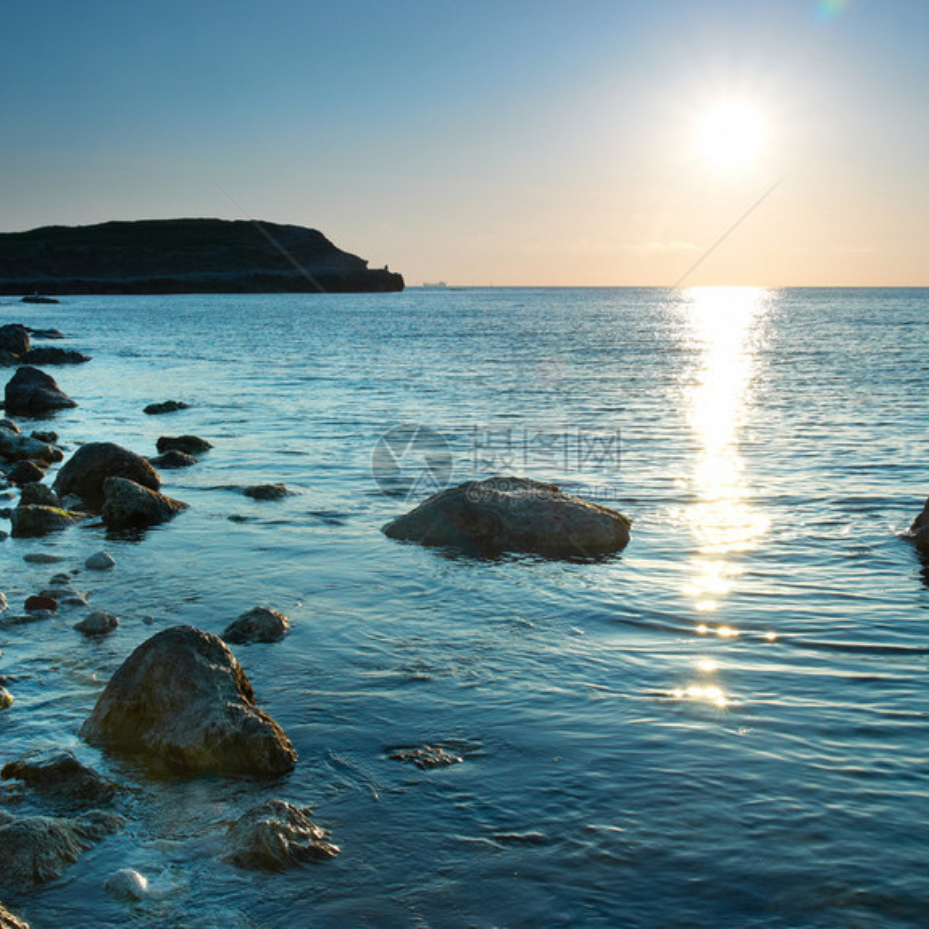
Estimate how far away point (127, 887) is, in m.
5.285
